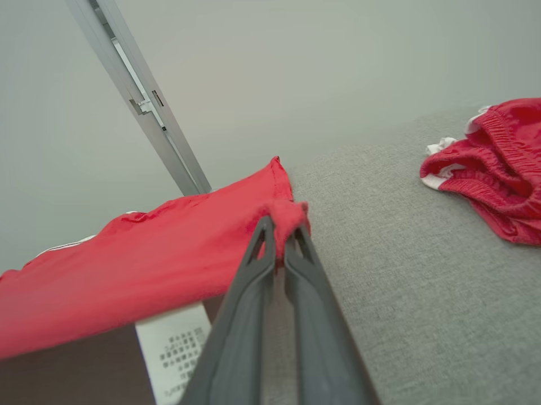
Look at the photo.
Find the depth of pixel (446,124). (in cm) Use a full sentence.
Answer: Pixel (446,124) lies at roughly 36.0 cm from the camera.
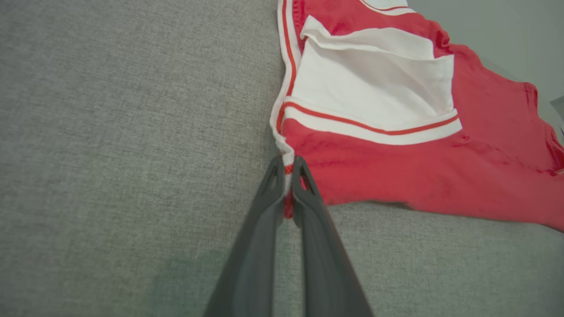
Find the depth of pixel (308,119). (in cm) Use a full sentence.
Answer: Pixel (308,119) lies at roughly 13.6 cm from the camera.
